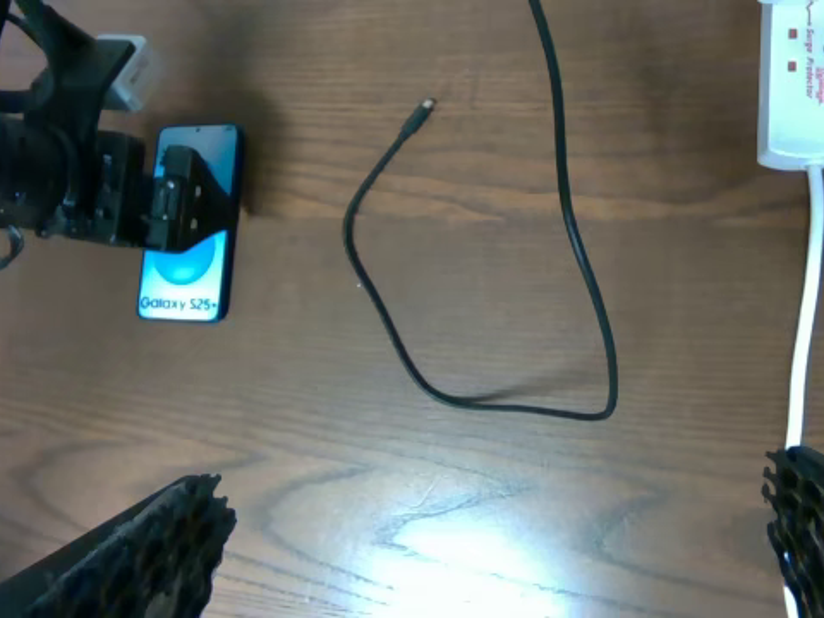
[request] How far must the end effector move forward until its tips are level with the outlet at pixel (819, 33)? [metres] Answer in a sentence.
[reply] Ignoring sideways offset, the outlet at pixel (819, 33) is ahead of the fingertips along the gripper's pointing direction by 0.316m.
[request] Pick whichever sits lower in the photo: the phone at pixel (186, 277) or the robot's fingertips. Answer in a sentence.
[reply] The robot's fingertips are lower in the photo.
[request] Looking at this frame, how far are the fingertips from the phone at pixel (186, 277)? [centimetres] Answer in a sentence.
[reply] Right now, the phone at pixel (186, 277) is 39.9cm from the gripper tips.
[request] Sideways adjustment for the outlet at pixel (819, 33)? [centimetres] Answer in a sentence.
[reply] For the fingers to line up with the outlet at pixel (819, 33), the hand should shift 21.3cm to the right.
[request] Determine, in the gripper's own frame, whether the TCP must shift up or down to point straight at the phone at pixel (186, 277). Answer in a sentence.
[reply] To aim directly at the phone at pixel (186, 277), the end effector must shift, in its own frame, down.
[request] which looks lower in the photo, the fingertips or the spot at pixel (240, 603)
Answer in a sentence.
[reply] In the photo, the spot at pixel (240, 603) appears lower than the fingertips.
